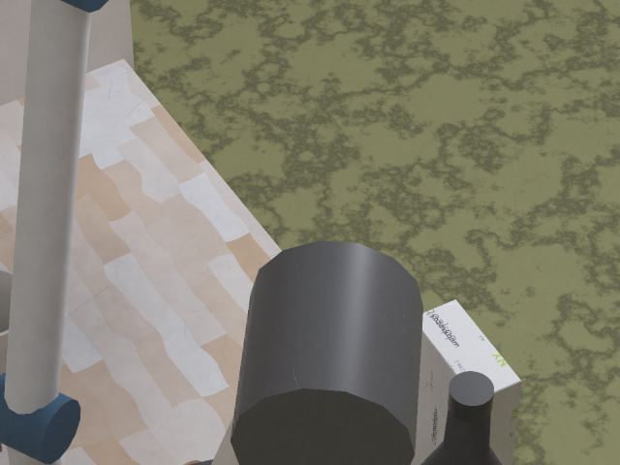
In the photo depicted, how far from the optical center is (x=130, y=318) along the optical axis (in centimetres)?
181.0

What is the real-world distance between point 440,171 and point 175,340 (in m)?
1.454

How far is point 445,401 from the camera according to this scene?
1562 mm

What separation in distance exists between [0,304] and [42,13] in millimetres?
479

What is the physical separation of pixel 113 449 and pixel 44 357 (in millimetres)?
246

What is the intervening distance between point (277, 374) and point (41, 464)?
1.498ft

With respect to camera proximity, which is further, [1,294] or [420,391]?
[1,294]

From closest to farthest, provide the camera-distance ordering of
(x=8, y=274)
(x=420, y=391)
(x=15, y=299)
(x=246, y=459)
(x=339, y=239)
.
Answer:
1. (x=246, y=459)
2. (x=15, y=299)
3. (x=420, y=391)
4. (x=8, y=274)
5. (x=339, y=239)

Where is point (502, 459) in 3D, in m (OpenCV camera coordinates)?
(0.147, 0.174, 1.581)

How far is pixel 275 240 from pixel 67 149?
170.8cm

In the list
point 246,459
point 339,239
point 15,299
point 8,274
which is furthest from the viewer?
point 339,239

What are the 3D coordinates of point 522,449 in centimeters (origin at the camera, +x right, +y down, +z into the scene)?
(29.0, 29.7, 281.9)

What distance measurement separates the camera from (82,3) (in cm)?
131.6

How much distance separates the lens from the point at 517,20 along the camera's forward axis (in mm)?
3452

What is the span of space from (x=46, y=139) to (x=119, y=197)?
534 mm

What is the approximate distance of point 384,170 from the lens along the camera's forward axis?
10.502 feet

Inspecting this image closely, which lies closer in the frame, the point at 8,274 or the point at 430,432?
the point at 430,432

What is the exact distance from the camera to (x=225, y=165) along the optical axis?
320.7 centimetres

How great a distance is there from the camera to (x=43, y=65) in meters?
1.353

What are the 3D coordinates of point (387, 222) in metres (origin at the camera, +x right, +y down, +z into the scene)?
(0.118, -0.015, 3.122)

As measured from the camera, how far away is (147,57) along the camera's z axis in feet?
11.100

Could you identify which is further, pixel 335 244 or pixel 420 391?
pixel 420 391

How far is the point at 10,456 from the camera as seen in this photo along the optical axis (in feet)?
5.078
